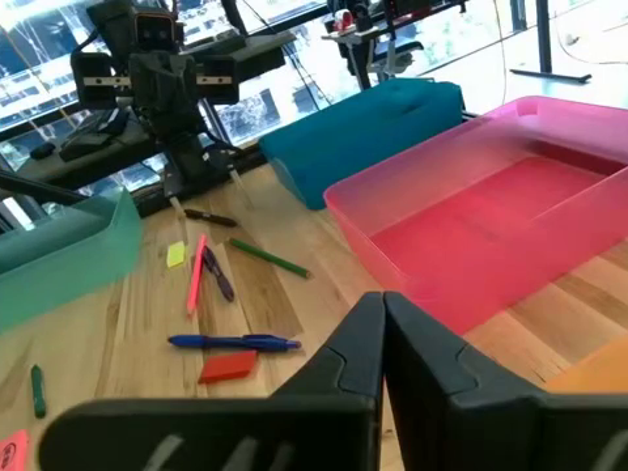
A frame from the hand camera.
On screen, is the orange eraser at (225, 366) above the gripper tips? No.
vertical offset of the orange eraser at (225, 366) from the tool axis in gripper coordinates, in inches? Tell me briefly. It's 6.4 in down in the gripper's frame.
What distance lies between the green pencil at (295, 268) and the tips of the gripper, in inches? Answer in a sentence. The green pencil at (295, 268) lies roughly 13.0 in from the fingertips.
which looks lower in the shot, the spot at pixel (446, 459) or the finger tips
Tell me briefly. The spot at pixel (446, 459) is lower in the shot.
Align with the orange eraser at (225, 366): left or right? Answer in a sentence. The lateral correction needed for the orange eraser at (225, 366) is to the left.
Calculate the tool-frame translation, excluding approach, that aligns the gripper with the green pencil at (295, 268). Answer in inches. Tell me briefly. Move 2.5 in left and 5.0 in down.
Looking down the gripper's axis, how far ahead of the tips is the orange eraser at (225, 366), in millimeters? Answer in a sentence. The axial distance from the jaws to the orange eraser at (225, 366) is 188 mm.
